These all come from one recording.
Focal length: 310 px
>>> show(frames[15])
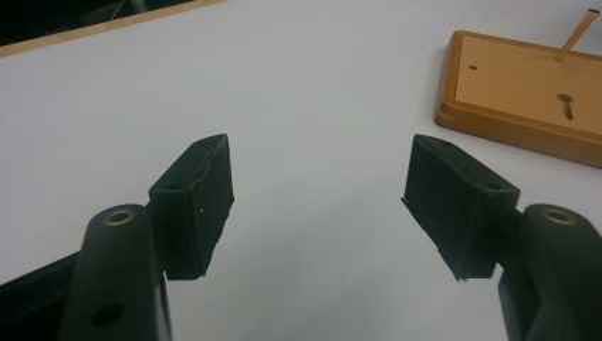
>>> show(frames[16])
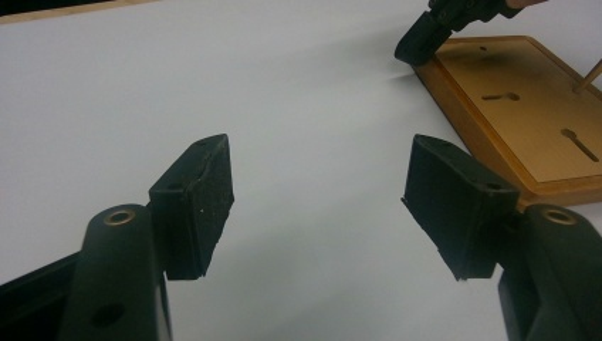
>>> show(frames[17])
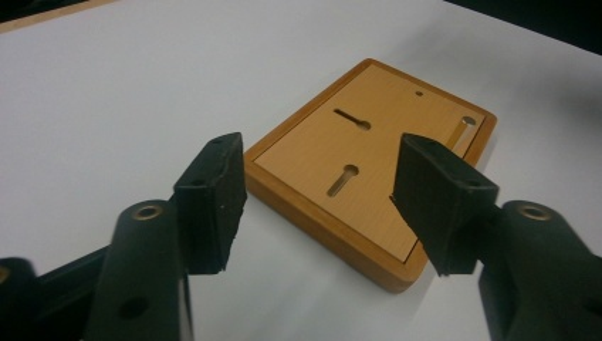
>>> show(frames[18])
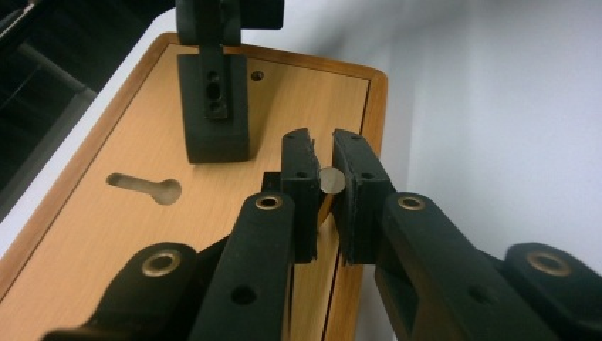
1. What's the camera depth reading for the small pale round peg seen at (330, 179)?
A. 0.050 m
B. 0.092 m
B.
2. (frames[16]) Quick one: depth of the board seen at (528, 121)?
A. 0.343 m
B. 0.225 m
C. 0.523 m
B.
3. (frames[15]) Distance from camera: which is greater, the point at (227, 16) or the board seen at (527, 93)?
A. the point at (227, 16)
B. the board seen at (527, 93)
A.
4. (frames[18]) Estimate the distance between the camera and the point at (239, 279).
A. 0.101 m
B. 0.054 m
B.
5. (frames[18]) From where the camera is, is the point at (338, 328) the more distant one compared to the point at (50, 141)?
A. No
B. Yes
A.
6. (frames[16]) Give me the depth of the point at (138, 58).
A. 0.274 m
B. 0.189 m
A.
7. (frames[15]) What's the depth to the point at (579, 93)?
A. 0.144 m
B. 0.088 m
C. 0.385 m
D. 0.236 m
D.
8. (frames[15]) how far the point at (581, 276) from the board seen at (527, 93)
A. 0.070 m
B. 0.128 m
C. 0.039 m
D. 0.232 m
D.
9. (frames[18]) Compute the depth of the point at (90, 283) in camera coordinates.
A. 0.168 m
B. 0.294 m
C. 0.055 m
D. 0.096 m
D.
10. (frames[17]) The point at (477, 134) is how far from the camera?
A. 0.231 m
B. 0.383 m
A.
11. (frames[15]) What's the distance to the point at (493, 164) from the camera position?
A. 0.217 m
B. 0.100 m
A.
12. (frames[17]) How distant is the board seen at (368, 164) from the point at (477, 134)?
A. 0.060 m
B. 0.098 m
B.
